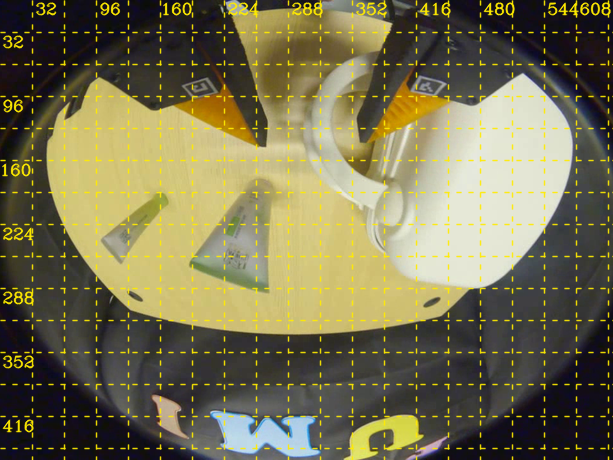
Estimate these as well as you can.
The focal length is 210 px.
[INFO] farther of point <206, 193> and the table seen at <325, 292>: The table seen at <325, 292>
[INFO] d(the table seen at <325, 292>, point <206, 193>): 338 millimetres
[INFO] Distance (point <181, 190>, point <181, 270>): 216 millimetres
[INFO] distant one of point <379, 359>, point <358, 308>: Point <379, 359>
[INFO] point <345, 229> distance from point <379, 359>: 784 millimetres
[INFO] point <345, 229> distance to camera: 326 millimetres
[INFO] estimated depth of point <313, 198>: 286 millimetres
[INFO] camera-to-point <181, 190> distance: 261 millimetres
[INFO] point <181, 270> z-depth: 372 millimetres
